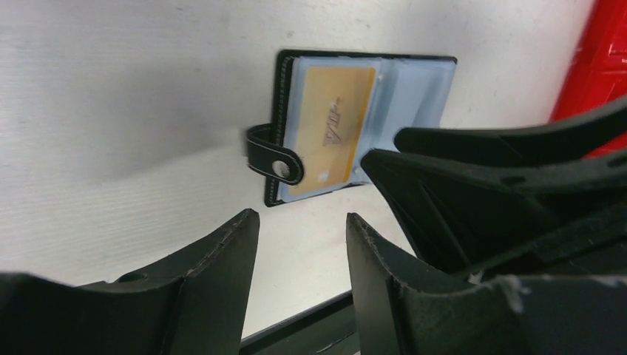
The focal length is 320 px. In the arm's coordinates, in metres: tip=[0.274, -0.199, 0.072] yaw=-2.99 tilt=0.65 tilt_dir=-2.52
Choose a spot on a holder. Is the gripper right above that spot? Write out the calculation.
Holder: at (362, 126)
Going straight down, the gripper lands at: (257, 171)
Gap right in the picture: about 0.084 m
Gap up in the picture: about 0.003 m
Picture right, in the arm's axes = (cos(yaw), sin(yaw)) = (cos(-2.99), sin(-2.99)) = (-0.989, -0.151)
Picture up, in the arm's axes = (-sin(yaw), cos(yaw)) = (0.151, -0.989)
Move = gap right * picture right + gap up * picture up = 0.084 * (-0.989, -0.151) + 0.003 * (0.151, -0.989) = (-0.083, -0.016) m
New position = tip + move = (0.274, -0.199) + (-0.083, -0.016) = (0.191, -0.215) m
Length of the move = sqrt((-0.083)^2 + (-0.016)^2) = 0.085 m
Lined up (within 0.02 m)? 0.085 >= 0.02, so no
